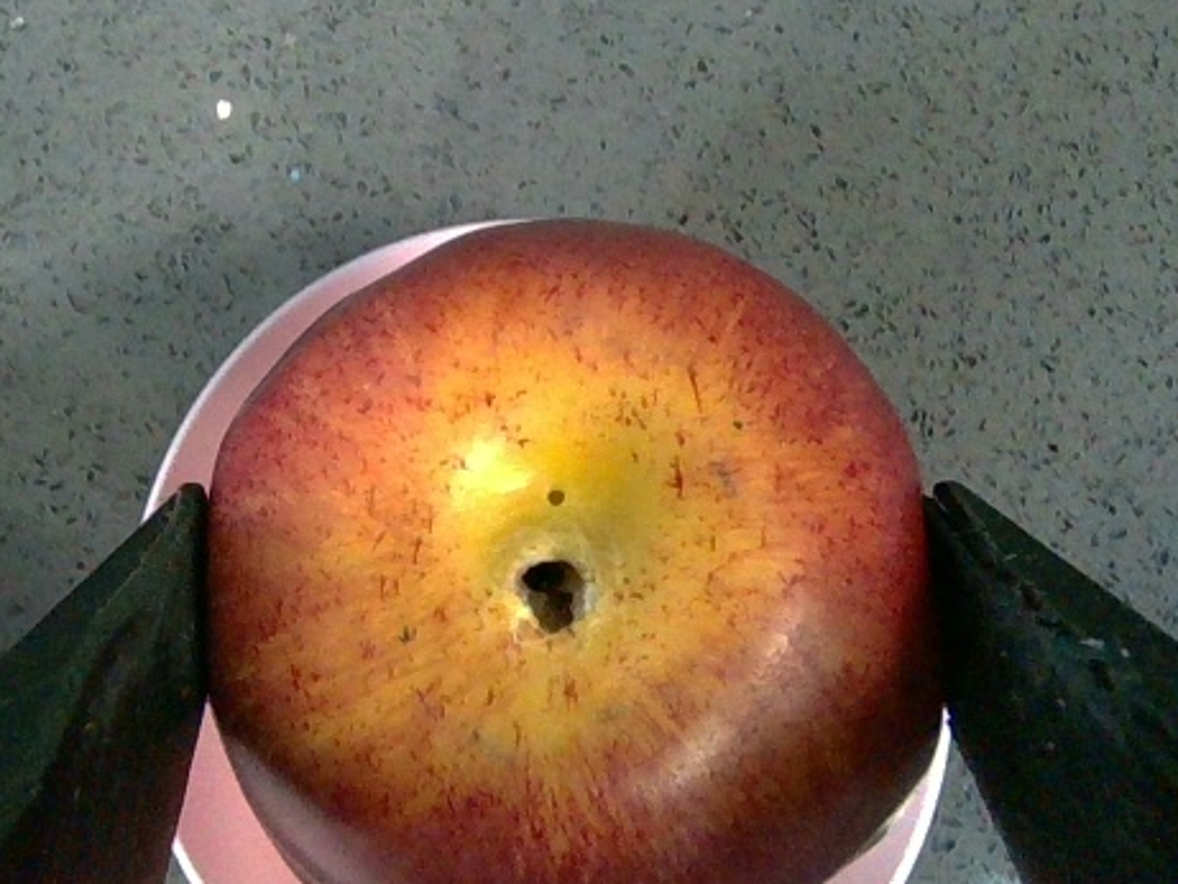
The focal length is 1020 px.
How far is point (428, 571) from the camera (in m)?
0.081
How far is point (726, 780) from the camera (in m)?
0.076
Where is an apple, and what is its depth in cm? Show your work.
Pixel: (571, 588)
Edge pixels: (210, 564), (926, 564)
Apparent size = 926 - 210 = 716 px
True size: about 6.3 cm
Distance from the camera = focal length * true size / apparent size = 1020 * 6.3 / 716 = 9.0 cm
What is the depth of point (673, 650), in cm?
7.9
